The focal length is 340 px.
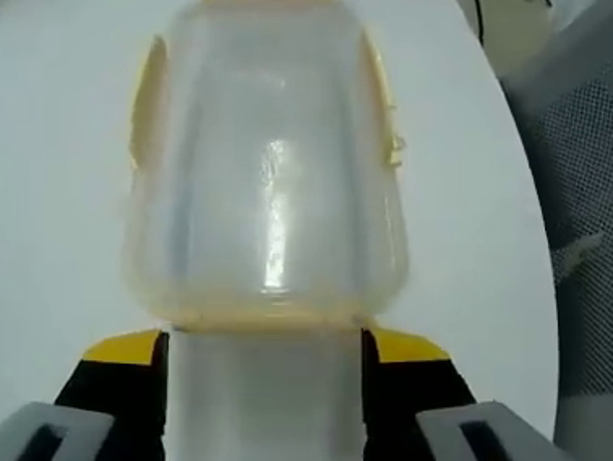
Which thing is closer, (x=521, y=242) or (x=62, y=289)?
(x=62, y=289)

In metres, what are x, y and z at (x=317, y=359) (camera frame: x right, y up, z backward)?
(0.007, -0.071, -0.179)

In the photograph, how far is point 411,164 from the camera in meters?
0.218

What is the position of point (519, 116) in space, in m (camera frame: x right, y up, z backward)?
(0.191, 0.091, -0.249)

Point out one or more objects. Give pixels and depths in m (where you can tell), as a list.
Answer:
- side latch [145,96]
- container [261,161]: 0.205 m

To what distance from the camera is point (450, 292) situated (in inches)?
7.63

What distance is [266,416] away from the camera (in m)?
0.167

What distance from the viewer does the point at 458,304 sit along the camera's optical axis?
7.55 inches

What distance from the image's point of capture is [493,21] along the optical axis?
1410 millimetres

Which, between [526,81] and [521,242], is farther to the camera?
[526,81]

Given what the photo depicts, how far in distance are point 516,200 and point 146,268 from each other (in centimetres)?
25.0

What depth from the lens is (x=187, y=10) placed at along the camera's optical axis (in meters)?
0.250

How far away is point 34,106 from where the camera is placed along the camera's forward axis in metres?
0.213

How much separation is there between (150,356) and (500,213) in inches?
8.70

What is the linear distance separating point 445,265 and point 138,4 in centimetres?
35.2

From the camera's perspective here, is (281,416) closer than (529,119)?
Yes

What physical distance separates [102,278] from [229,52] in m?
0.183

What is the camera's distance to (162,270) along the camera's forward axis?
186 mm
